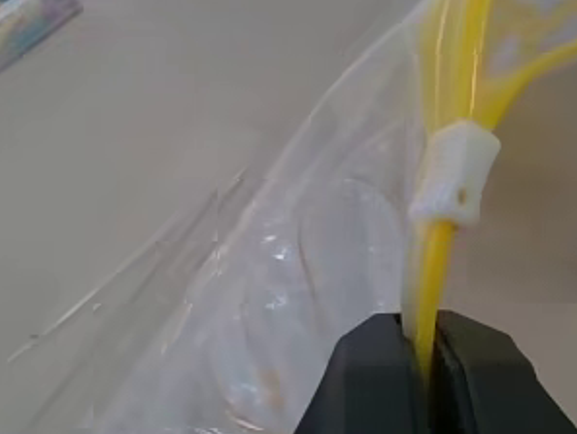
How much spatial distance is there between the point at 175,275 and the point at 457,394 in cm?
16.3

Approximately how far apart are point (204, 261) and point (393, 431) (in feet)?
0.532

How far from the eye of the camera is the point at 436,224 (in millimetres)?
90

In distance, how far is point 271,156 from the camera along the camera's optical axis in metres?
0.250

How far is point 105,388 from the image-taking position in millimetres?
205

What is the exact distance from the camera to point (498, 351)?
78 mm

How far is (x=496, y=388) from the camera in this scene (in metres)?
0.072

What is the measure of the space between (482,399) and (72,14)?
36.0cm

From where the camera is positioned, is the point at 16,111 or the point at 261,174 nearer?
the point at 261,174

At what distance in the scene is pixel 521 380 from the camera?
0.241 feet

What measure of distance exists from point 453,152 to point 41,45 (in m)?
0.327

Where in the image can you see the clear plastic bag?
(304, 312)

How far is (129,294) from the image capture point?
229 millimetres

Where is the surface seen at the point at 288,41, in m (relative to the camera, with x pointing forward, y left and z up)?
(0.297, 0.000, 0.066)

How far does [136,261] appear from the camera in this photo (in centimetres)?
23.9

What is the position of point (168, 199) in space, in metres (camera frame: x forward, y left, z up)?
(0.255, 0.039, 0.005)
